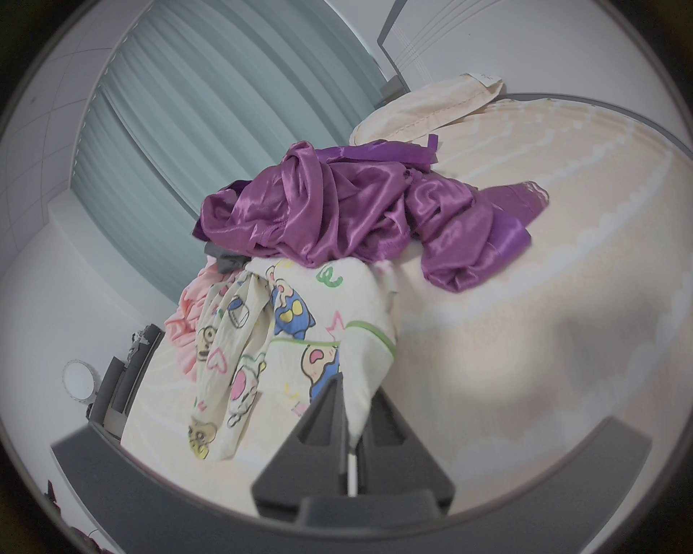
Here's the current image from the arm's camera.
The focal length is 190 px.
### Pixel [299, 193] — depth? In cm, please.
12.9

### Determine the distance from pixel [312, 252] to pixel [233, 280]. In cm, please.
14.4

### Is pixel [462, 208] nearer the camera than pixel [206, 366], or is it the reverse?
pixel [462, 208]

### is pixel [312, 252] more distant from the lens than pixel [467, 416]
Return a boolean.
true

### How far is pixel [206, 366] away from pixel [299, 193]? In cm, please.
17.3

